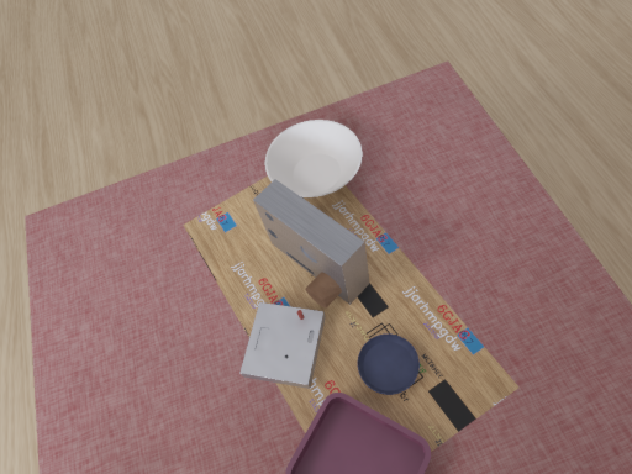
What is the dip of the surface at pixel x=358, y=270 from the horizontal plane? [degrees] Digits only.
90
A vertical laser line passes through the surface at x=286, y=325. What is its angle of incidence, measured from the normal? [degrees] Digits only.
0
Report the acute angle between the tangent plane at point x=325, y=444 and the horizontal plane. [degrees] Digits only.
0
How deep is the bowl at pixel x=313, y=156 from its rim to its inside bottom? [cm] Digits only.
5.1
